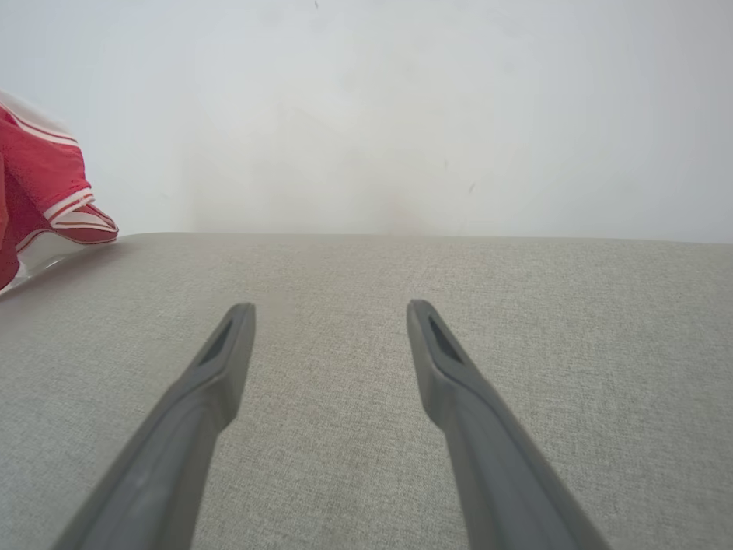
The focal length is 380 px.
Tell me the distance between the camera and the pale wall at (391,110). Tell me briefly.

534 mm.

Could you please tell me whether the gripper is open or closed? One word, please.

Open

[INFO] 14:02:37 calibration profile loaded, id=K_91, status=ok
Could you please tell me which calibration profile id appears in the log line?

The calibration profile id is K_91.

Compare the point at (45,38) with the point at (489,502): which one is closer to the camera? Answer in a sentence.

The point at (489,502) is the nearer one.

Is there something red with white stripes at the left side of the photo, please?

Yes, there is a red item with white stripes at the left edge.

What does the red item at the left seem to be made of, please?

It seems to be made of fabric.

